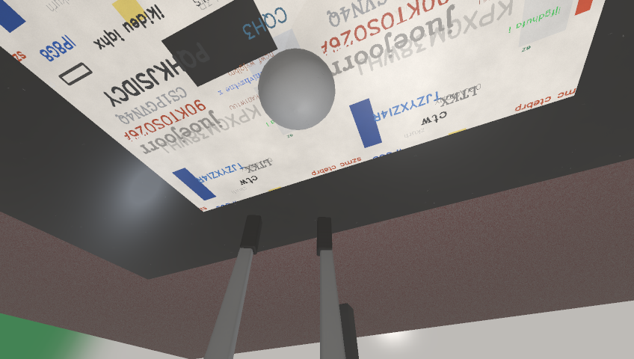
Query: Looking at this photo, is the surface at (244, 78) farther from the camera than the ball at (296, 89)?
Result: yes
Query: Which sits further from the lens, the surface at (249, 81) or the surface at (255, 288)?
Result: the surface at (255, 288)
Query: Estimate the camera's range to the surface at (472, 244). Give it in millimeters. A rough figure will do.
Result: 2117 millimeters
